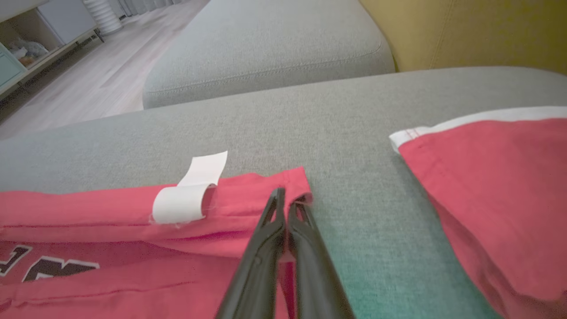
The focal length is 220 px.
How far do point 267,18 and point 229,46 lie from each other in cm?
13.6

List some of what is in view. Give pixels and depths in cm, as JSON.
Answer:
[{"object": "white label", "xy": [186, 199], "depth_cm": 13.5}, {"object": "yellow backrest", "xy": [478, 31], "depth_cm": 30.2}]

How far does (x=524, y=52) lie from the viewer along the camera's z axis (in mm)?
312

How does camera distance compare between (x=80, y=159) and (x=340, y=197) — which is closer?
(x=340, y=197)

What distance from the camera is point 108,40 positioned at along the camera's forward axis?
223.9 centimetres

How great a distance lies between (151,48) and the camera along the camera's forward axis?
1.766 m

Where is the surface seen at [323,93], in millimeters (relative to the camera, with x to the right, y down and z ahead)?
(48, -102, 265)

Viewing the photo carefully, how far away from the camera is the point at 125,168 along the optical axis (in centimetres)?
21.9

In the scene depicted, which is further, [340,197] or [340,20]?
[340,20]

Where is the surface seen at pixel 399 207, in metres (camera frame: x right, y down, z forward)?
(0.078, 0.020, 0.146)

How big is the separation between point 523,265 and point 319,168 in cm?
12.4

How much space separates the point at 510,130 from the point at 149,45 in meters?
2.396

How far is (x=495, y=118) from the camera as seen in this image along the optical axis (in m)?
0.144

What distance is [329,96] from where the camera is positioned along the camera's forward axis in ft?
0.833

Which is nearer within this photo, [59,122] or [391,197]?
[391,197]

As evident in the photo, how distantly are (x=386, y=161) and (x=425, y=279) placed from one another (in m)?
0.086

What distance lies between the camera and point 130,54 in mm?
1767

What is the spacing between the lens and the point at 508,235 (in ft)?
0.285
